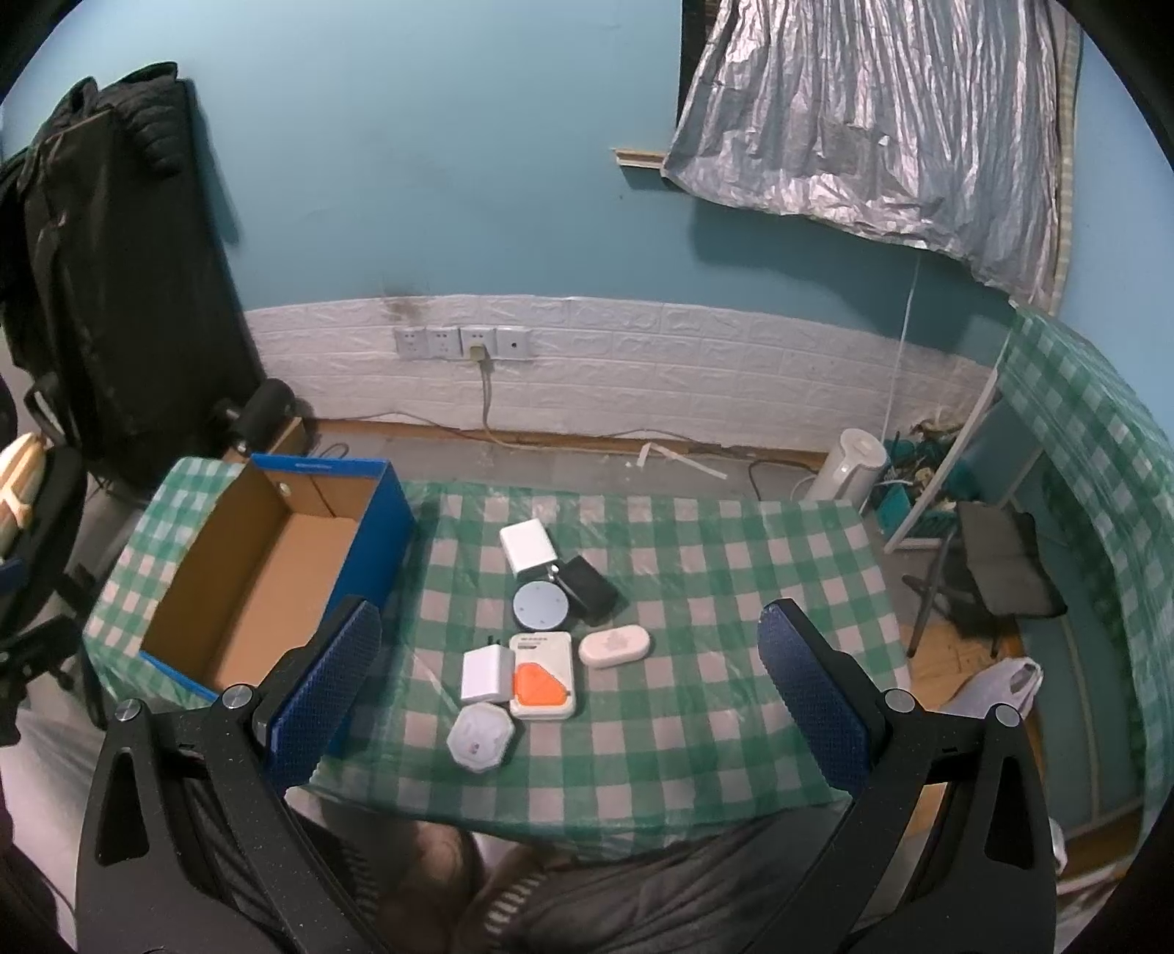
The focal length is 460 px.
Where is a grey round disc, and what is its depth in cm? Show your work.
Pixel: (537, 605)
Edges: (513, 606), (569, 606)
Size in the image = 569 - 513 = 56 px
Physical size ≈ 5.8 cm
Distance = focal length · physical size / size in the image = 460 · 5.8 / 56 = 47.6 cm
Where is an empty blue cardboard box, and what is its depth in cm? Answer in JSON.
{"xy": [243, 587], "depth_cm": 46.4}
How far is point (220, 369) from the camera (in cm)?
92.3
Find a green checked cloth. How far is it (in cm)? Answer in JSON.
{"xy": [698, 587], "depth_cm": 50.2}
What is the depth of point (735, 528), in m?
0.55
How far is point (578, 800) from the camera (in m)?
0.32
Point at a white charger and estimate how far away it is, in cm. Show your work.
Pixel: (525, 549)
Edges: (505, 552), (549, 537)
Size in the image = √((549 - 505)² + (552 - 537)²) = 46 px
Physical size ≈ 5.3 cm
Distance = focal length · physical size / size in the image = 460 · 5.3 / 46 = 53.0 cm
